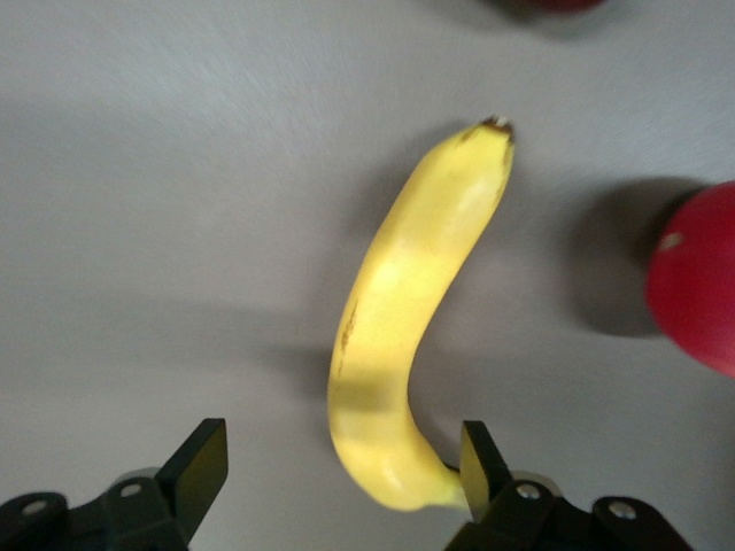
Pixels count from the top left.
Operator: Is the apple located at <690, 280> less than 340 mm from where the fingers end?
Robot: Yes.
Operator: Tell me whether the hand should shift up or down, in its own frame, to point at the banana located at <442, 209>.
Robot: Up.
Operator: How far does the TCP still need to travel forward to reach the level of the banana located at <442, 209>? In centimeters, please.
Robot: 1.1 cm.
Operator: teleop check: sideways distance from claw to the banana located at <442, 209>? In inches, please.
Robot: Right by 1.5 in.
